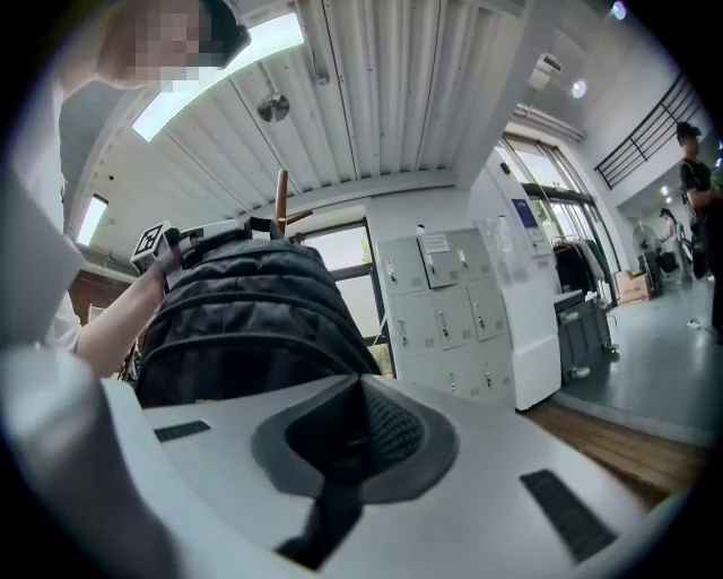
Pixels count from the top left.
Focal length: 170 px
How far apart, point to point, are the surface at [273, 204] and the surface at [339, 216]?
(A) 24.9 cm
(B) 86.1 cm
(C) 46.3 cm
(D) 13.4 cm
(B)
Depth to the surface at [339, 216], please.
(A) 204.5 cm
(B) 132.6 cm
(A)
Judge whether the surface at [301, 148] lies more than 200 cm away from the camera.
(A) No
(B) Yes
(A)
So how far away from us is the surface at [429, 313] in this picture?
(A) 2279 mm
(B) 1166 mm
(B)
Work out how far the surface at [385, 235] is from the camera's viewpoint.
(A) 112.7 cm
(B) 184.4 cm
(B)
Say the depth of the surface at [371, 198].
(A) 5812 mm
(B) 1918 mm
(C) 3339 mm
(B)
